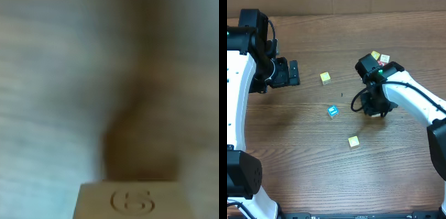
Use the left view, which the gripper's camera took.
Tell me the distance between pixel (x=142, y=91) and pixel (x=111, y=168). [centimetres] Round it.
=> About 3 cm apart.
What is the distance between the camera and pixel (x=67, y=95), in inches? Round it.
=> 4 in, roughly.
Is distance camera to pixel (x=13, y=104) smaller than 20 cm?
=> yes
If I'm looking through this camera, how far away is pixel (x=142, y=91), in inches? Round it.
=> 4 in.
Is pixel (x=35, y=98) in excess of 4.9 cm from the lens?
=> yes
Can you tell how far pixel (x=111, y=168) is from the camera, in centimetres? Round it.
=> 12 cm or so.
